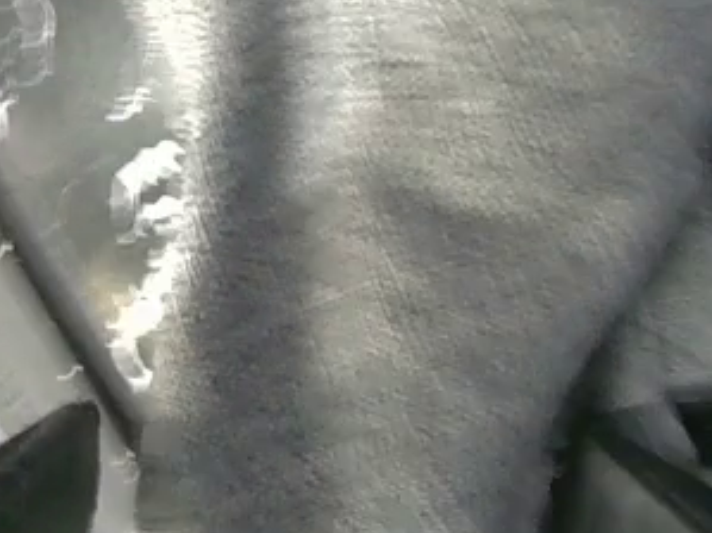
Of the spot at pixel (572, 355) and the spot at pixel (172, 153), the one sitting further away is the spot at pixel (172, 153).
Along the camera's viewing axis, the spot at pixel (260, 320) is 4.8 inches out.
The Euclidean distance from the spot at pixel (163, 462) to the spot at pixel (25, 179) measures 7.0 inches.
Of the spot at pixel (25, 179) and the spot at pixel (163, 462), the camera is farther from the spot at pixel (25, 179).
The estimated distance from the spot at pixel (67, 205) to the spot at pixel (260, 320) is 6.5 inches.
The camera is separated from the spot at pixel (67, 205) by 10.5 inches.
